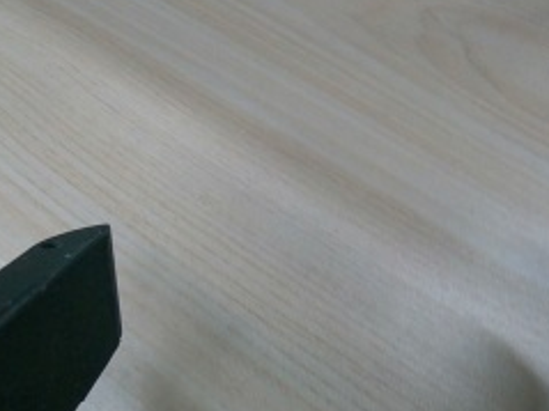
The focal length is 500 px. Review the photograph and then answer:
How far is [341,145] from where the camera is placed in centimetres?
13.6

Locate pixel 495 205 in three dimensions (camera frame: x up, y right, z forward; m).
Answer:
(0.000, 0.057, 0.125)

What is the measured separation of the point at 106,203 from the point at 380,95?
81mm

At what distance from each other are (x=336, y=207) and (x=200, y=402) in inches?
2.19

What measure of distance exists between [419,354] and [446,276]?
0.066 ft

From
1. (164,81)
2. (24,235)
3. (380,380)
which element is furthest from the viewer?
(164,81)

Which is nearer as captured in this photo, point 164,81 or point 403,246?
point 403,246

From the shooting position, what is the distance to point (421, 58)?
151 mm

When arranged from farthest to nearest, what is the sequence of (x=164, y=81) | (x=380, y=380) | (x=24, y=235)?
1. (x=164, y=81)
2. (x=24, y=235)
3. (x=380, y=380)

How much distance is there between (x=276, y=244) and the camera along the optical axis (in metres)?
0.122

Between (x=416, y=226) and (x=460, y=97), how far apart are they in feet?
0.151

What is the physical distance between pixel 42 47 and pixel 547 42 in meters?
0.158

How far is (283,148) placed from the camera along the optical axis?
5.37 inches

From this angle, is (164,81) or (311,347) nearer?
(311,347)

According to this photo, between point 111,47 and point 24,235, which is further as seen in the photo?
point 111,47

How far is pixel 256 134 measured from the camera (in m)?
0.139

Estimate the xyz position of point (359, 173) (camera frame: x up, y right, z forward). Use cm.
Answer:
(0.9, 2.3, 13.1)

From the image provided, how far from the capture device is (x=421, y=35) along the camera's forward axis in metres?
0.156

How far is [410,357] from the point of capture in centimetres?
10.8

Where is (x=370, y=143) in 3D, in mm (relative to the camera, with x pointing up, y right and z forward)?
(17, 27, 136)

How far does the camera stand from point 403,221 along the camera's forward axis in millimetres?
124

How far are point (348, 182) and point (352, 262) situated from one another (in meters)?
0.023

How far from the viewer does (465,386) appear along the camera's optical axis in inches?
4.09
